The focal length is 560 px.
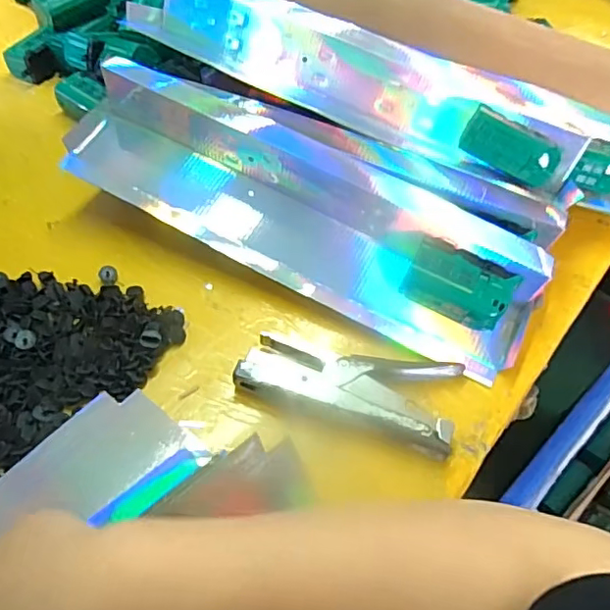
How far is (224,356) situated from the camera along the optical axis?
0.514m

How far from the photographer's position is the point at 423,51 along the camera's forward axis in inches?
25.16

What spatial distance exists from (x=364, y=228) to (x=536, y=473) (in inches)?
17.68

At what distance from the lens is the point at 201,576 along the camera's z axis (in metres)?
0.228

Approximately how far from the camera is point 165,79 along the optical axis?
1.823 feet

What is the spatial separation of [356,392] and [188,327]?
6.75 inches

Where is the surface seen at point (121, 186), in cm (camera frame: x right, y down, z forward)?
(-19.2, -12.3, 57.9)

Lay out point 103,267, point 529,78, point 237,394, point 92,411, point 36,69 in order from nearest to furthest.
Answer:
point 92,411
point 237,394
point 103,267
point 529,78
point 36,69

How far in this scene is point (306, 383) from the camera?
0.464 meters

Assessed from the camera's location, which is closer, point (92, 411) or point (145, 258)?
point (92, 411)

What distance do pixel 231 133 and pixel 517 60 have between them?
0.325m

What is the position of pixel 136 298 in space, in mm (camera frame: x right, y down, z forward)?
(-163, -6, 536)

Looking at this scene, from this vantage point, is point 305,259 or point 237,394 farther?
point 305,259

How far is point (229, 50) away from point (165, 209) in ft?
0.687

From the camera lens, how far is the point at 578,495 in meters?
0.892

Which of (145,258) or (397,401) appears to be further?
(145,258)

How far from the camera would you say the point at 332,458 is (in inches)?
17.86

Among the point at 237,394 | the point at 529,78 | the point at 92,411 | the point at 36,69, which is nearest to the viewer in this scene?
the point at 92,411

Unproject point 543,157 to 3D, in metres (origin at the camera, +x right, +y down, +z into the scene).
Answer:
(0.223, -0.138, 0.548)

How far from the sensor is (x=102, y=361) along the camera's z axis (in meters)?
0.490

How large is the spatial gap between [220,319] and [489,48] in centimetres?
41.6

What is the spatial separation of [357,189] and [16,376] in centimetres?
36.2

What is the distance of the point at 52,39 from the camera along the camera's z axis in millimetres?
740
